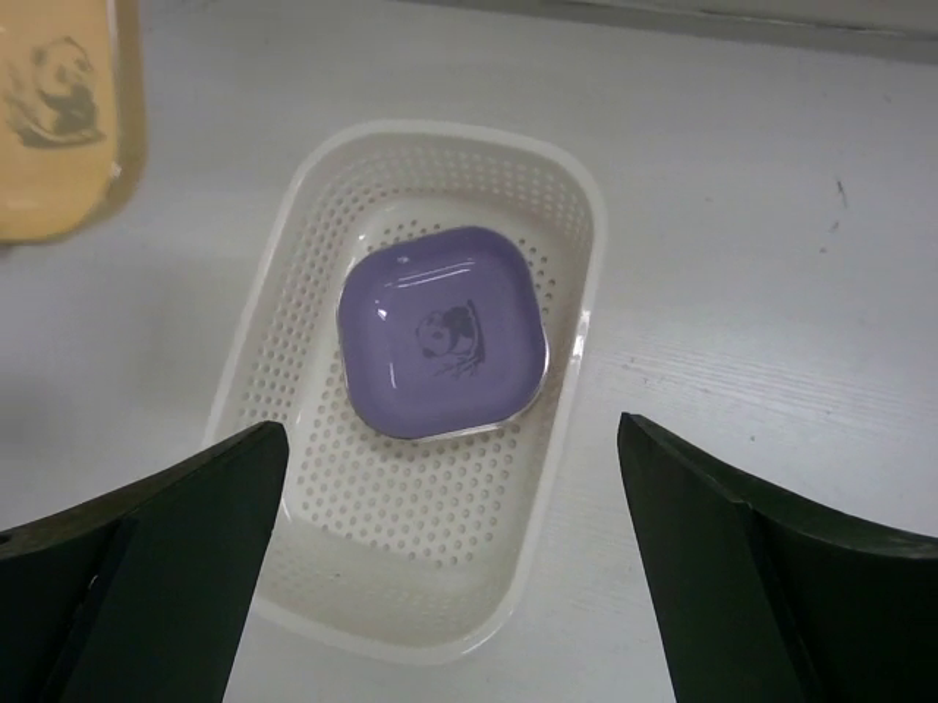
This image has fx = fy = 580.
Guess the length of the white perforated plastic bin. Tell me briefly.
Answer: Looks like 35.7 centimeters.
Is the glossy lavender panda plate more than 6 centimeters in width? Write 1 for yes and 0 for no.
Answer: 1
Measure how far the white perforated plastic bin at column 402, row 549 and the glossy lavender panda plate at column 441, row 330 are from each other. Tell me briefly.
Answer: Just about 17.0 centimeters.
